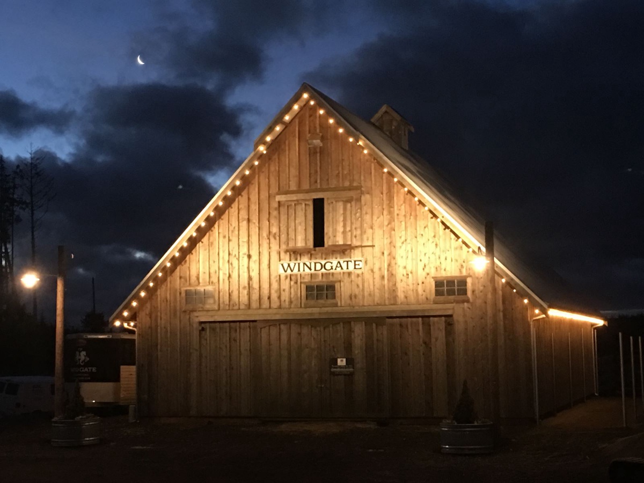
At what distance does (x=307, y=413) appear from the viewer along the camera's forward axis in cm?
2467

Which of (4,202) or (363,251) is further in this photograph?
(4,202)

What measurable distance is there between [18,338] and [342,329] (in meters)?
36.1

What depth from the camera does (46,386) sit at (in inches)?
1302

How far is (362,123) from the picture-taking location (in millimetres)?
29797

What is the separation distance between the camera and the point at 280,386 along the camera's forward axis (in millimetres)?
24984

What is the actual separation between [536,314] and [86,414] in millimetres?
11812

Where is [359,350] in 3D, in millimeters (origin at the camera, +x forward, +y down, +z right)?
(24328, 3075, 1050)

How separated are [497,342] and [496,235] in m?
11.3

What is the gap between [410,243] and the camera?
24.0 metres

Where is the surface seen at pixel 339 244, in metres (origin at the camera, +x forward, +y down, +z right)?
(24.59, 0.10, 0.51)

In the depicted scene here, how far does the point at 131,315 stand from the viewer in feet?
87.7

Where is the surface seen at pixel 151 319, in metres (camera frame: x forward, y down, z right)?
(26.53, 2.38, -5.25)

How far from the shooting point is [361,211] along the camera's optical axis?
2466cm

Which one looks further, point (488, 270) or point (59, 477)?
point (488, 270)

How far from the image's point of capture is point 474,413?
18.6 metres

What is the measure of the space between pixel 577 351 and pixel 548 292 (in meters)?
6.85

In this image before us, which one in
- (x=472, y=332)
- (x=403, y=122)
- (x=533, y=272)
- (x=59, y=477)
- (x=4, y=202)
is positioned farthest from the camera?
(x=4, y=202)

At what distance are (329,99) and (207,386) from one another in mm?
9675

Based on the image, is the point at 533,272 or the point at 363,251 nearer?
the point at 363,251

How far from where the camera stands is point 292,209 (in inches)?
996

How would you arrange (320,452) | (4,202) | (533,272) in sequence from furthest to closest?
(4,202) → (533,272) → (320,452)

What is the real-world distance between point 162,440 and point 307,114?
1021 cm
